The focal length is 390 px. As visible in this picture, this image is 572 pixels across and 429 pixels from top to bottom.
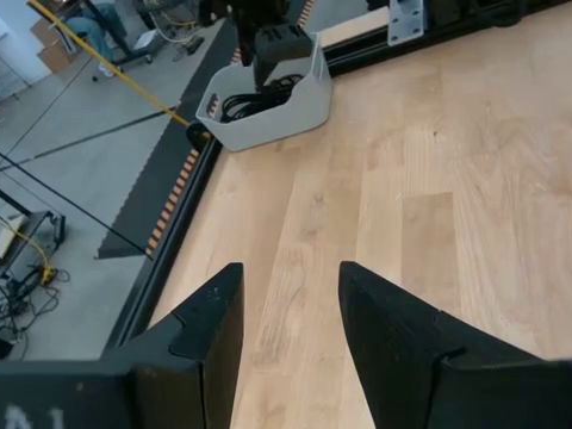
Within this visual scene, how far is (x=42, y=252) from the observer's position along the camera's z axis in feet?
7.113

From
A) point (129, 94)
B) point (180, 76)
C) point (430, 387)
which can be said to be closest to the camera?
point (430, 387)

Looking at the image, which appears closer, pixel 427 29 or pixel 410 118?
pixel 410 118

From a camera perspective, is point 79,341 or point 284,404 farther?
point 79,341

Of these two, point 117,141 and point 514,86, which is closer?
point 514,86

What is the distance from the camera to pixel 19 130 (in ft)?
14.539

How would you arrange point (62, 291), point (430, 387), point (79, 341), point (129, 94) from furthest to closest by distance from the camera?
point (129, 94) > point (62, 291) > point (79, 341) > point (430, 387)

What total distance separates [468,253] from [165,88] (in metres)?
3.470

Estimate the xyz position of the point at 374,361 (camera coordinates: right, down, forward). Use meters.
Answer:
(0.019, 0.031, 0.083)

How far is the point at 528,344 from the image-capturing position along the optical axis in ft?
0.942

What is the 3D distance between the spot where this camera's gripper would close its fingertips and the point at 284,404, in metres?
0.264

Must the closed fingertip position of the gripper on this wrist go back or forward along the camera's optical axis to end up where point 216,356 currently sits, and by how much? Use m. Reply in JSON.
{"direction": "back", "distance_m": 0.042}

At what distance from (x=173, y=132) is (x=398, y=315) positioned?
9.299 ft

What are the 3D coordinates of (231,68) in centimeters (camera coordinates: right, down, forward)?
(-9.0, -24.2, 63.5)

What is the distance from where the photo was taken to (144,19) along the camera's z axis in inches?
167.37

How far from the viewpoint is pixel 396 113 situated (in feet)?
1.680

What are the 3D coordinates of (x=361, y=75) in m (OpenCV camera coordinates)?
(0.115, -0.213, 0.604)

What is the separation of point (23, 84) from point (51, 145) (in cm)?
223.0

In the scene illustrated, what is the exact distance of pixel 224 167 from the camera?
61.0cm

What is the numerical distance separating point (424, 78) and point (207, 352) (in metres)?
0.550

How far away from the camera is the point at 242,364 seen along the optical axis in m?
0.373

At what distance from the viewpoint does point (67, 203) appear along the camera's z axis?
2.727m

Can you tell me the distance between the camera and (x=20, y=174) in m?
3.372

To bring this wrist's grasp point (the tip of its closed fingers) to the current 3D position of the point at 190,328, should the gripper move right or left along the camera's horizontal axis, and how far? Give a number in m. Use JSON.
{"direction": "left", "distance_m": 0.018}

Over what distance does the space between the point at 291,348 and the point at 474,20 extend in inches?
19.39

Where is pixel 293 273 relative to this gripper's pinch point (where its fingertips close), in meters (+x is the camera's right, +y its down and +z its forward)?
(0.006, 0.044, 0.309)

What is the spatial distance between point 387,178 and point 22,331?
2268 millimetres
